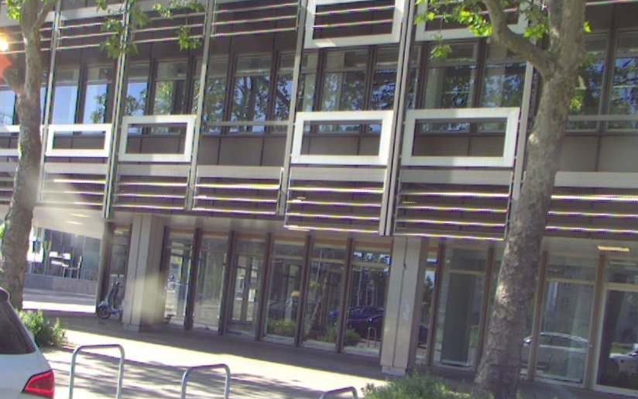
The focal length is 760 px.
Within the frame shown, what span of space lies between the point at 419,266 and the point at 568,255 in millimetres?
3944

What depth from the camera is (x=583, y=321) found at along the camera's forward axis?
18.7 meters

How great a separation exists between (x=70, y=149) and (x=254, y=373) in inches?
404

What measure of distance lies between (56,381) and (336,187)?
14.2m

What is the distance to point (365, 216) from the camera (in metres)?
16.4

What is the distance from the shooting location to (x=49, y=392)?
382cm

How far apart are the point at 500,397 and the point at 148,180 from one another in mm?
12142

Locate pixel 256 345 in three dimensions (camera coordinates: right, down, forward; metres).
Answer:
(-1.71, 3.81, 20.44)

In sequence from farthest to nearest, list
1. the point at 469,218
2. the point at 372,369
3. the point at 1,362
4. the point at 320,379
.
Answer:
the point at 372,369 > the point at 469,218 > the point at 320,379 > the point at 1,362

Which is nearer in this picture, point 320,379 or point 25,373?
point 25,373

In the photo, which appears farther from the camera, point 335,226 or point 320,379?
point 335,226

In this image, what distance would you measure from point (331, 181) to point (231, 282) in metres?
6.79

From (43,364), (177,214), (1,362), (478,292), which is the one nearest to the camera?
(1,362)

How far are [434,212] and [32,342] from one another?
13.5 m

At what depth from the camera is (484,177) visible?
15.5 meters

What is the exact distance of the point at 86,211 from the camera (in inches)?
832

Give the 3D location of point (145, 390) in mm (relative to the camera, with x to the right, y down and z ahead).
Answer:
(-2625, 2745, 11107)

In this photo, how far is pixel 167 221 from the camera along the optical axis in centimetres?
2145

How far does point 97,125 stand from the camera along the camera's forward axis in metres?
22.4

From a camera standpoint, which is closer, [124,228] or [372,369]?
[372,369]

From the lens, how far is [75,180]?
2130 cm

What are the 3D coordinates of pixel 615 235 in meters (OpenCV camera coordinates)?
(5.59, 0.70, 15.28)

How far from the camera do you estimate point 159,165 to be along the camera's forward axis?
20134 millimetres
